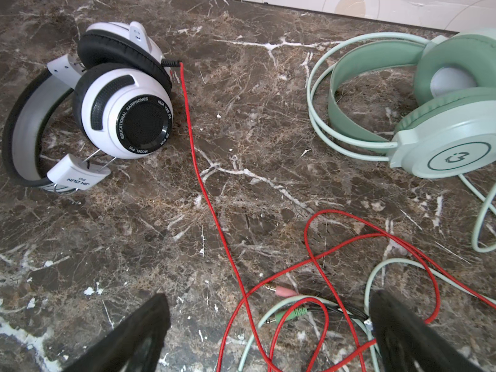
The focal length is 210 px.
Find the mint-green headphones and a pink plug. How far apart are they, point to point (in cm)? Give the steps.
Mint-green headphones: pixel (462, 129), depth ≈ 18.3 cm
Pink plug: pixel (282, 292), depth ≈ 22.0 cm
Offset across the image ≈ 21.8 cm
Depth offset = 22.0 − 18.3 = 3.7 cm
Distance = √(offset across the image² + depth offset²) = √(21.8² + 3.7²) = 22.1 cm
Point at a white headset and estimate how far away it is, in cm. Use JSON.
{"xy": [121, 87], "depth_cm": 21.7}
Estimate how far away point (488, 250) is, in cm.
21.6
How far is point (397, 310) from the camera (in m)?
0.08
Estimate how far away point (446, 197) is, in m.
0.26
